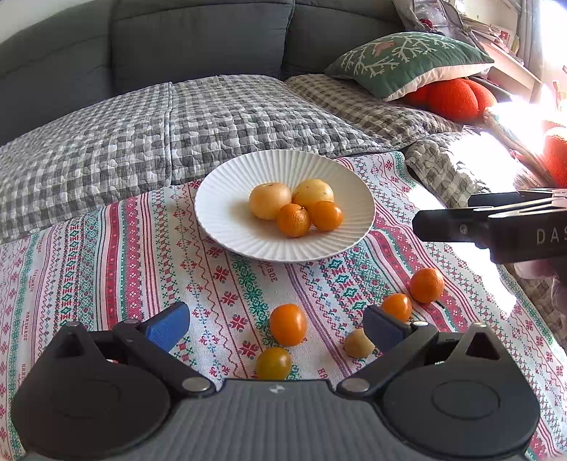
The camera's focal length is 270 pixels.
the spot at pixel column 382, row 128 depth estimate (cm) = 47.8
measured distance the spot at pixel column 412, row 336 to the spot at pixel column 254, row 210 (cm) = 25.2
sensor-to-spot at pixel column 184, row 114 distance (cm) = 45.2
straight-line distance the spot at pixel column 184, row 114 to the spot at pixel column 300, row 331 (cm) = 43.2
